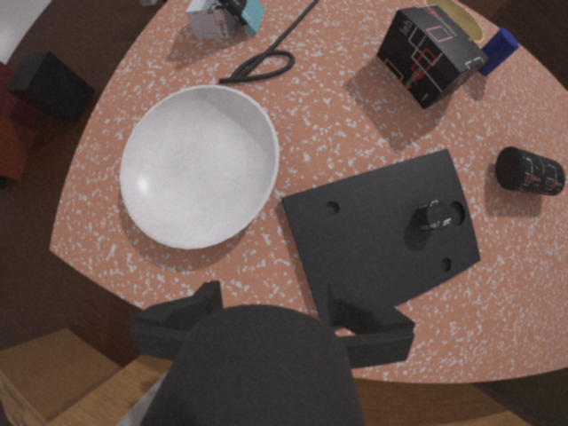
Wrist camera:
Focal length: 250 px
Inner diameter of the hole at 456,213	1 inch
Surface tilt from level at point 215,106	39°
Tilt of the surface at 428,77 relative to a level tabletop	90°
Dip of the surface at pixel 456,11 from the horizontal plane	47°
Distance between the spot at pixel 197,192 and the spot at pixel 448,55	11 inches
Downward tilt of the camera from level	84°
